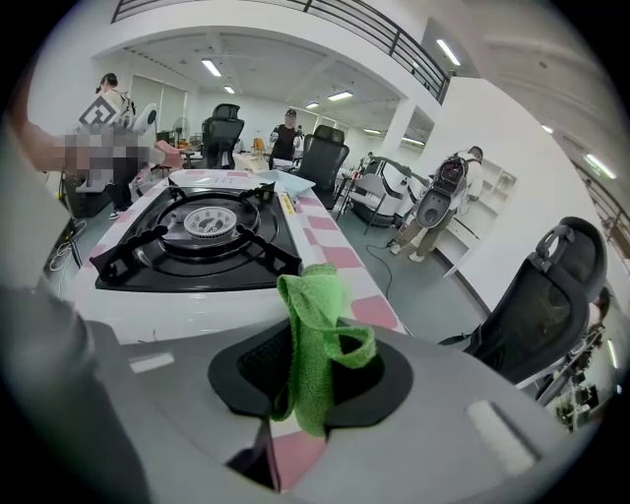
How far off is the surface at x=345, y=254 from whoever took this picture? Reply in plain English. Answer: Depth: 0.340 m.
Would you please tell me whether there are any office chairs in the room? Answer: Yes, there are office chairs in the room.
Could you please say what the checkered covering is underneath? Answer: The black-topped stove.
Of the stove at x=188, y=246 and the green cloth at x=313, y=335, is the latter farther from the camera? Write 1 for yes and 0 for no. Answer: 0
Of the surface at x=223, y=304 and the surface at x=276, y=113, which sits deeper in the scene? Reply in plain English. Answer: Probably the surface at x=276, y=113.
Tell me the distance from the viewpoint to the surface at x=233, y=308. Reply in plain English. Answer: Depth: 0.102 m.
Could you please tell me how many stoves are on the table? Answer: There is one stove on the table.
